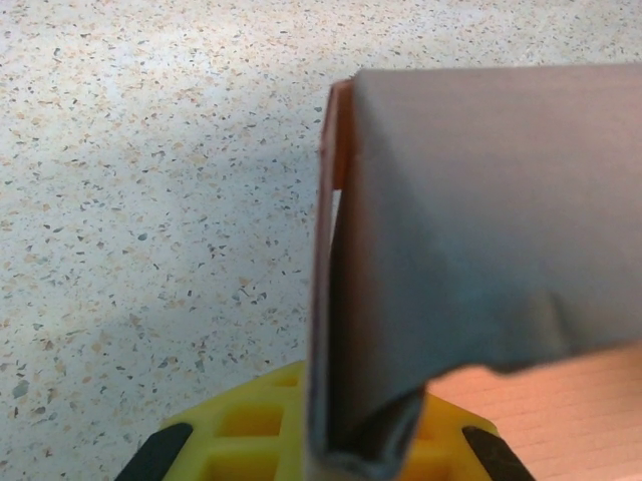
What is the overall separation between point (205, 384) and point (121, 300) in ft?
0.144

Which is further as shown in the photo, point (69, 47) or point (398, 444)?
point (69, 47)

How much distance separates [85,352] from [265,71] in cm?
16.5

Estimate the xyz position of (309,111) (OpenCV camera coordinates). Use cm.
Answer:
(-0.6, -6.7, 20.4)

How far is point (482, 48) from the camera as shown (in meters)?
0.260

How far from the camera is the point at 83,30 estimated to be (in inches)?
8.36

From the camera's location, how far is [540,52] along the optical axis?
0.268 m

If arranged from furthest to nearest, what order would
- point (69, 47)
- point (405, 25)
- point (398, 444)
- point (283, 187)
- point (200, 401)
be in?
point (405, 25), point (69, 47), point (283, 187), point (200, 401), point (398, 444)

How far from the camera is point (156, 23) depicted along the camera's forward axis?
0.737 feet

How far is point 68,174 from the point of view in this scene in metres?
0.164

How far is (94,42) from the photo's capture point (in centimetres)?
20.9

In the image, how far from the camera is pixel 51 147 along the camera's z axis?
0.170 metres

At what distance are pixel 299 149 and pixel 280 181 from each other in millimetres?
22

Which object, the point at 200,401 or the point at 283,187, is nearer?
the point at 200,401

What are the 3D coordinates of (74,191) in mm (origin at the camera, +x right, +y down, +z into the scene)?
(-102, -20, 160)

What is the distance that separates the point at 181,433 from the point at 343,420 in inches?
1.02

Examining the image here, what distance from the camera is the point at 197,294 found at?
0.478 ft

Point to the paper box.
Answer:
(471, 219)
